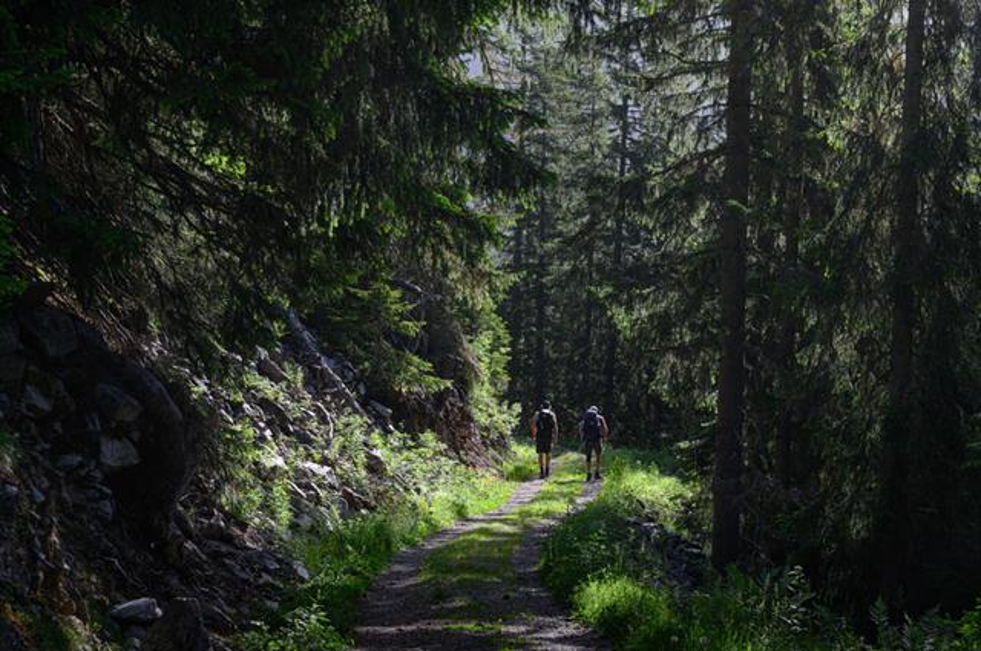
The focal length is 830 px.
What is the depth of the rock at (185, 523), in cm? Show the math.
Edge pixels: (174, 509), (194, 537)
Physical size ≈ 32.5 cm
Apparent size = √((194 - 174)² + (537 - 509)²) = 34 px
Depth = focal length × physical size / apparent size = 830 × 32.5 / 34 = 793.4 cm
